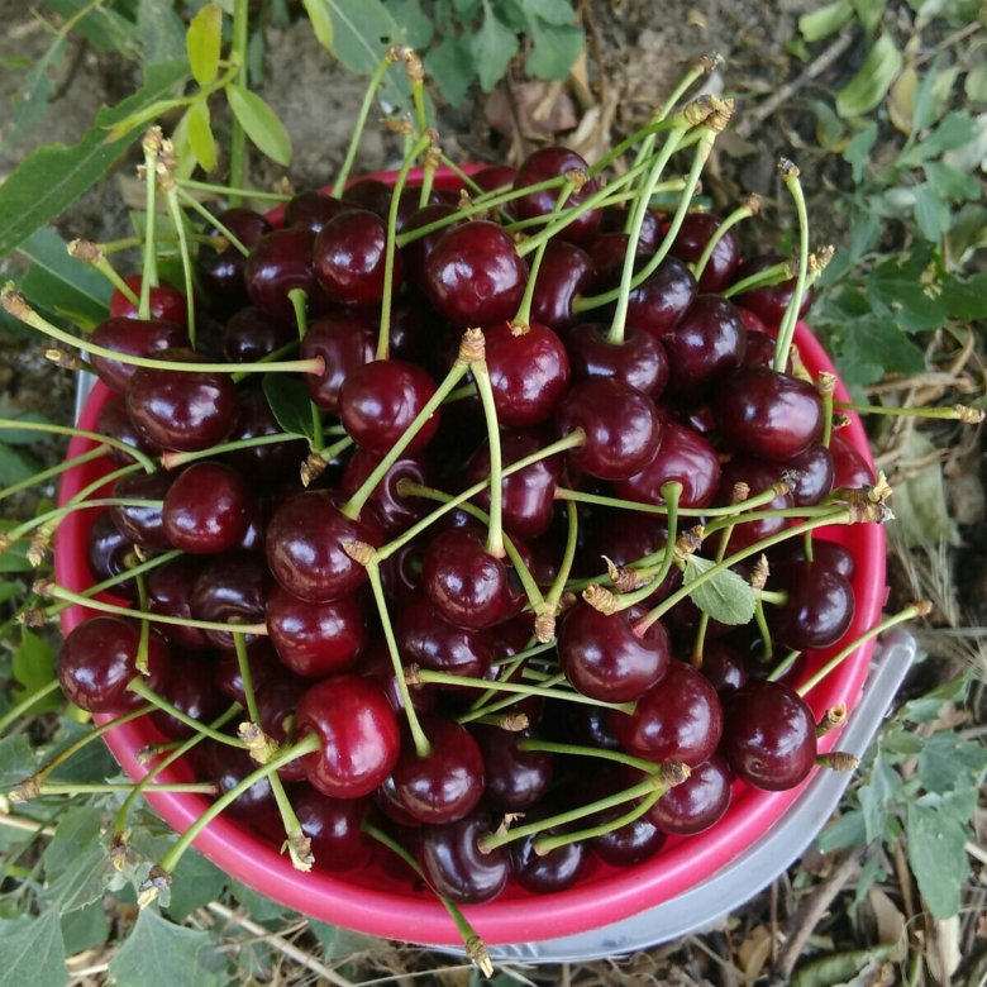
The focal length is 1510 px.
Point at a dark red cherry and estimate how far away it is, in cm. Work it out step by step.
Position in the image: (348, 735)
Endpoints: (339, 676), (357, 797)
Apparent span = sqrt((357 - 339)^2 + (797 - 676)^2) = 122 px
True span ≈ 2.5 cm
Distance from the camera = focal length * true span / apparent span = 1510 * 2.5 / 122 = 30.9 cm
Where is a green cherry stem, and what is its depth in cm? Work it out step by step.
Position in the image: (394, 246)
Endpoints: (376, 357), (422, 137)
Apparent span = sqrt((422 - 376)^2 + (357 - 137)^2) = 225 px
True span ≈ 4.7 cm
Distance from the camera = focal length * true span / apparent span = 1510 * 4.7 / 225 = 31.5 cm
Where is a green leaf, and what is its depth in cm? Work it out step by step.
Position in the image: (938, 857)
Endpoints: (928, 806), (948, 918)
Apparent span = sqrt((948 - 928)^2 + (918 - 806)^2) = 114 px
True span ≈ 3.2 cm
Distance from the camera = focal length * true span / apparent span = 1510 * 3.2 / 114 = 42.4 cm
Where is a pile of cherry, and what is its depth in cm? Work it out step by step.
Position in the image: (457, 566)
Endpoints: (115, 452), (849, 616)
Apparent span = sqrt((849 - 115)^2 + (616 - 452)^2) = 752 px
True span ≈ 16.1 cm
Distance from the camera = focal length * true span / apparent span = 1510 * 16.1 / 752 = 32.3 cm
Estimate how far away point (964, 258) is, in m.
0.49
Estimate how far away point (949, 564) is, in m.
0.48
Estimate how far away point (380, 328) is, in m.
0.32
